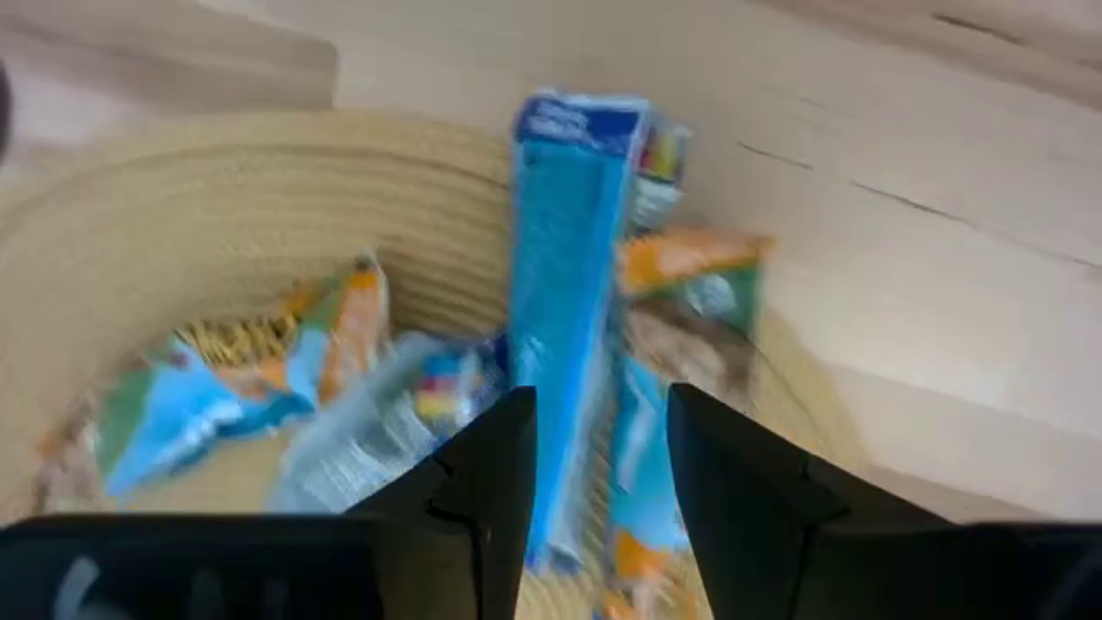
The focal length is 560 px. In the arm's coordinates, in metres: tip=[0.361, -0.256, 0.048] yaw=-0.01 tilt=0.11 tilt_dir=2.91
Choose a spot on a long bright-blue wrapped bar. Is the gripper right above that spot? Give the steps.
Long bright-blue wrapped bar: pixel (565, 295)
Spot straight below the gripper: (609, 362)
Offset right in the image ≈ -0.010 m
Offset up in the image ≈ 0.017 m
Image right, in the arm's axes = (cos(yaw), sin(yaw)) = (cos(-0.01), sin(-0.01)) = (1.000, -0.010)
Image up, in the arm's axes = (-sin(yaw), cos(yaw)) = (0.010, 1.000)
Move = offset right × image right + offset up × image up = -0.010 × (1.000, -0.010) + 0.017 × (0.010, 1.000) = (-0.010, 0.017) m
New position = tip + move = (0.361, -0.256) + (-0.010, 0.017) = (0.351, -0.239) m
Length of the move = √((-0.010)² + 0.017²) = 0.01972 m
Lined up (within 0.02 m)? 0.01972 < 0.02, so yes
